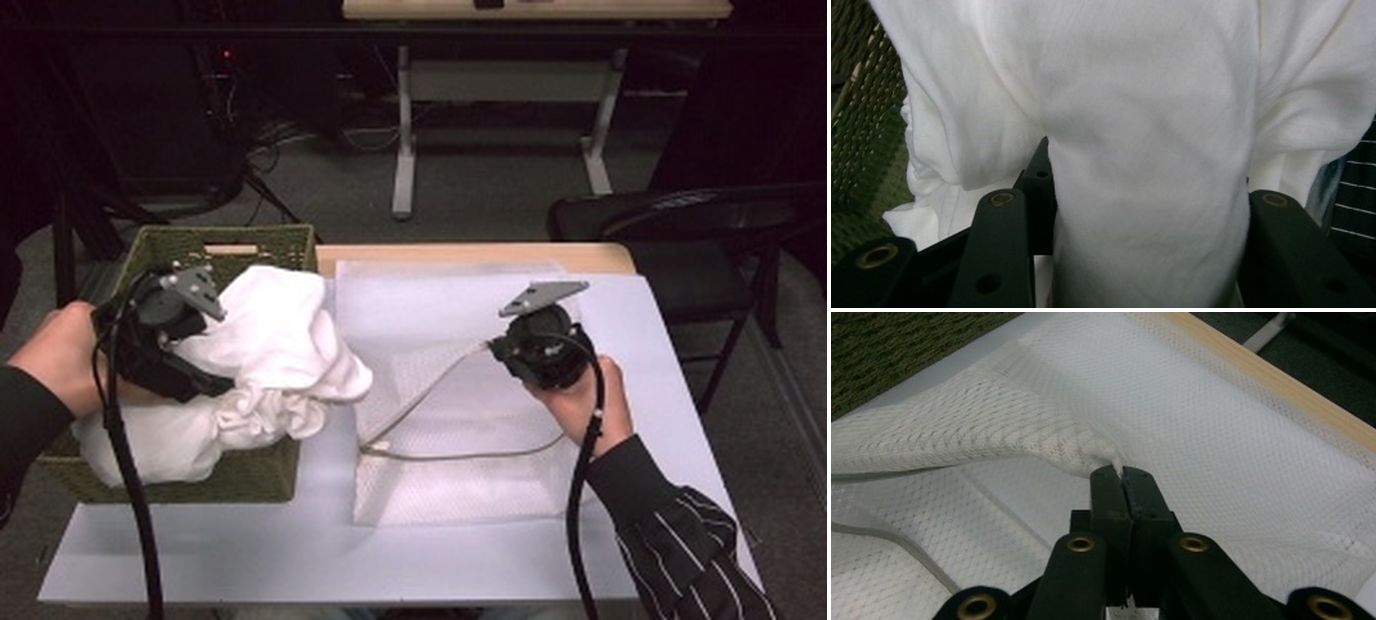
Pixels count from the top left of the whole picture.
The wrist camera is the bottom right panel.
For point x=1193, y=378 versus point x=1375, y=393, closer to the camera is point x=1193, y=378.
For point x=1123, y=571 versus point x=1123, y=353, closer to the camera is point x=1123, y=571.
For point x=873, y=592 versus point x=1242, y=533, closer to the camera is point x=873, y=592.
